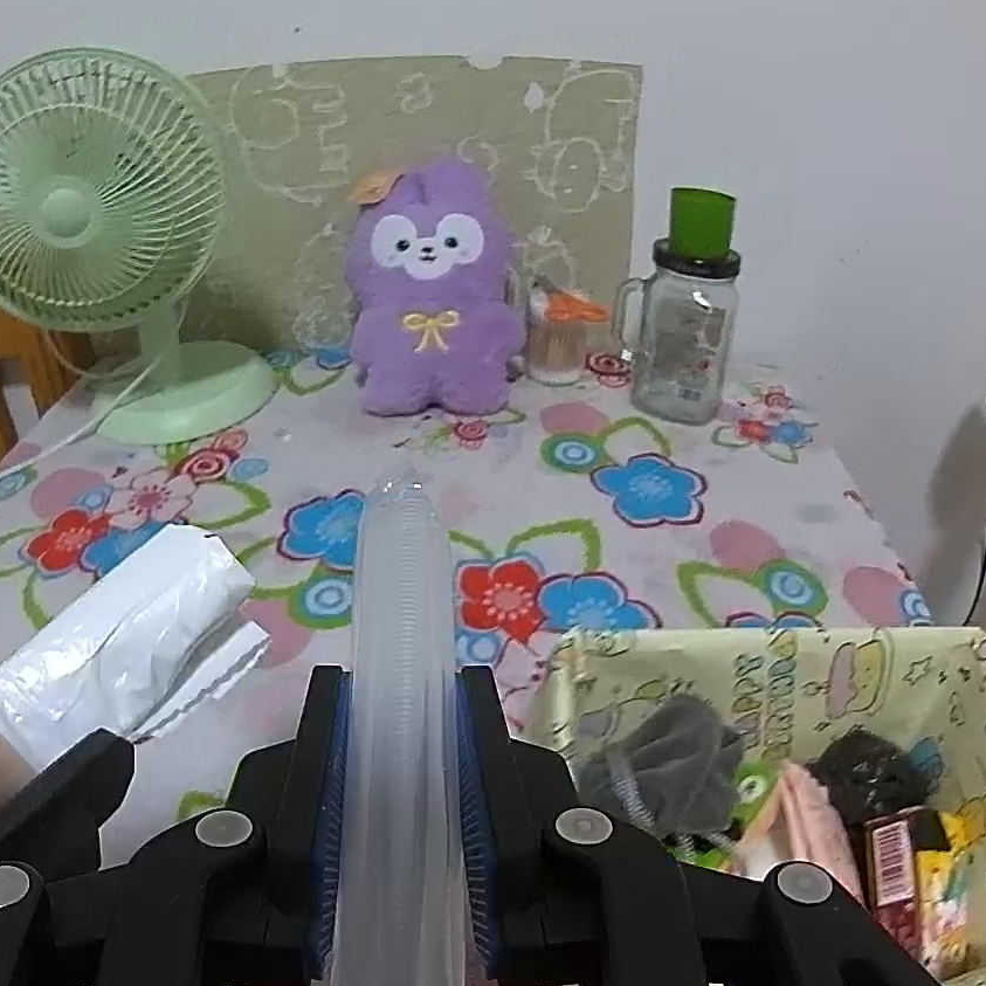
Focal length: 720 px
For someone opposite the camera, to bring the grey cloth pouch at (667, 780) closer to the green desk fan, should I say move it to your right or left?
Right.
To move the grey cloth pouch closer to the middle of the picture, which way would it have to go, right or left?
Left.
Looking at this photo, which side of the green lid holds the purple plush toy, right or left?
Left.
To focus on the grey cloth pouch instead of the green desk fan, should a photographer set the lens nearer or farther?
Nearer.
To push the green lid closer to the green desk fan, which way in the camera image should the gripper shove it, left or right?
Left.
